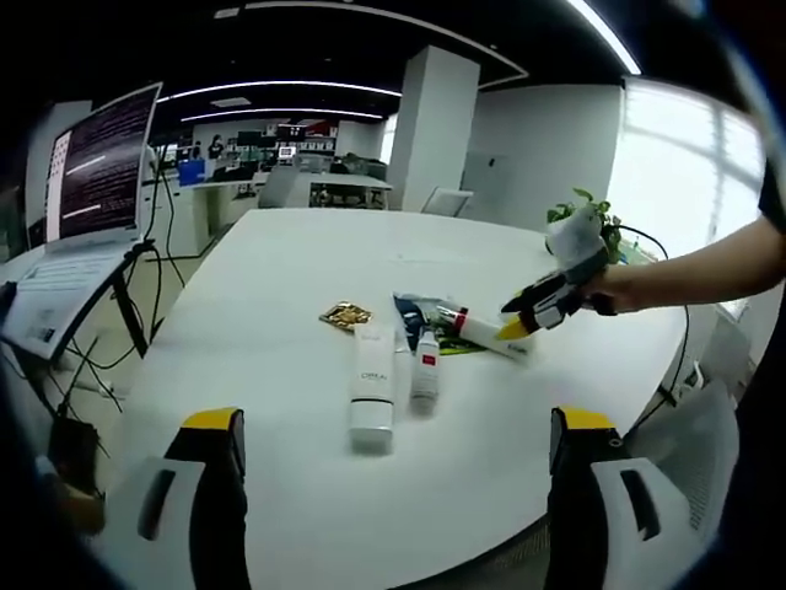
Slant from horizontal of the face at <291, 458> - 0°
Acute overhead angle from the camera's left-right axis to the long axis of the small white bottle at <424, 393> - 83°
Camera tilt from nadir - 61°
